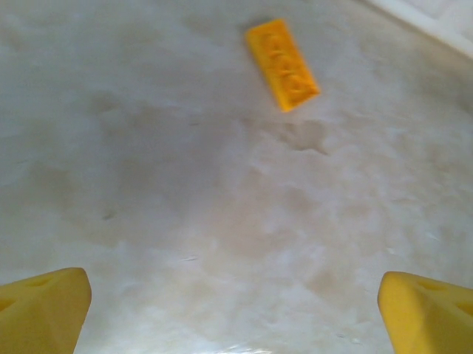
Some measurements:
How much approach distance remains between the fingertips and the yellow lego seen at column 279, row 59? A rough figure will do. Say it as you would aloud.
six inches
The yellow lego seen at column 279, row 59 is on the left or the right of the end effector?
right
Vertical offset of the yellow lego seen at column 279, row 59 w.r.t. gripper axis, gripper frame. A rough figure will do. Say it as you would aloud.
up two inches
